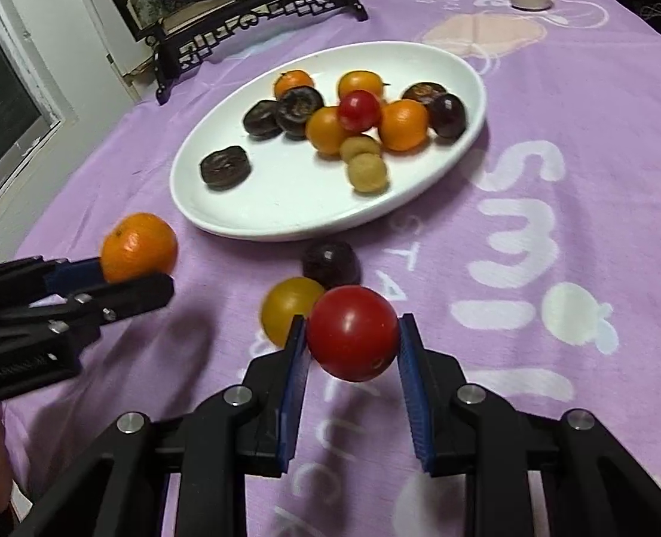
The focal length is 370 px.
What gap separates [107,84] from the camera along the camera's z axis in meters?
1.18

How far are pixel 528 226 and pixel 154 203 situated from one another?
315 mm

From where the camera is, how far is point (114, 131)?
21.50 inches

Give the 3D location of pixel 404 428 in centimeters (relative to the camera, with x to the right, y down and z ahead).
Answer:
(3.1, 7.0, 14.7)

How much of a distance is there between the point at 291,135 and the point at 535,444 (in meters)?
0.29

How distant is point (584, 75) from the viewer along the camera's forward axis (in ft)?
0.77

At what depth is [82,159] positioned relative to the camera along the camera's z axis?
45.98 inches

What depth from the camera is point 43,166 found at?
3.358ft

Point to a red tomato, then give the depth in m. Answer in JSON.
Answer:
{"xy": [354, 333], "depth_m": 0.107}

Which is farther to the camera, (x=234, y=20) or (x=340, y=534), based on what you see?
(x=234, y=20)

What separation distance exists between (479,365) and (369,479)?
69mm

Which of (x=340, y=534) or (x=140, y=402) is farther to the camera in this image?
(x=140, y=402)

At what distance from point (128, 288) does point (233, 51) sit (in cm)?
60.0

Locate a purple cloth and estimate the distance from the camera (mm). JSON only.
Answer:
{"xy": [630, 202], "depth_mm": 159}

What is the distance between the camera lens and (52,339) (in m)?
0.10

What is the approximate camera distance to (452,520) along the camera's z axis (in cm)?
11.3

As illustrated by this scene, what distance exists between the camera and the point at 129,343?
0.23 m

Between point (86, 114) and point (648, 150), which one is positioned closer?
point (648, 150)

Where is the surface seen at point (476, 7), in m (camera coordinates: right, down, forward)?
(0.212, -0.385, 0.412)
